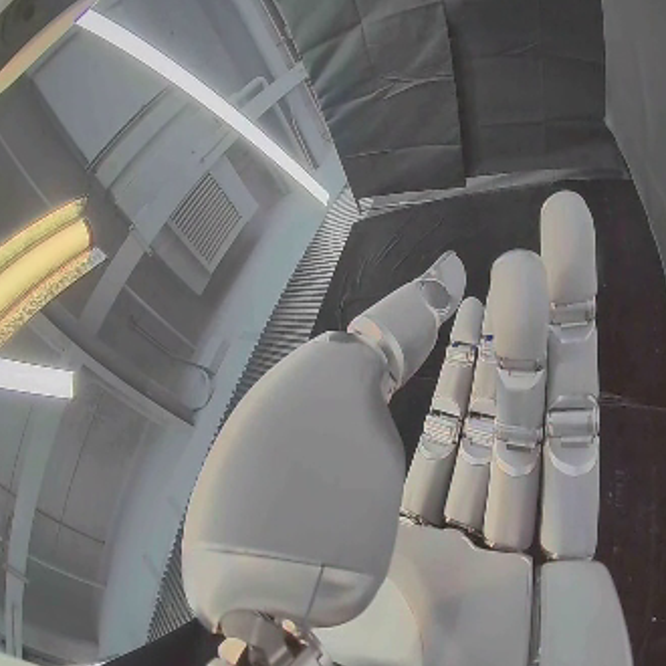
Tell me the distance from the viewpoint to pixel (604,162).
A. 671 millimetres
B. 1368 millimetres
C. 329 millimetres
D. 161 millimetres

A

I want to know how far pixel (295,77) is from the camera.
A. 3366 millimetres
B. 6814 millimetres
C. 2366 millimetres
D. 4789 millimetres

C

how far between pixel (162,549) and pixel (461,144)
A. 2104 millimetres
B. 5105 millimetres
C. 7953 millimetres
D. 3278 millimetres

A

Pixel (533,192) closer than pixel (461,144)?
A. Yes
B. No

A

Report the depth value at pixel (477,212).
A. 994 millimetres
B. 539 millimetres
C. 1832 millimetres

A

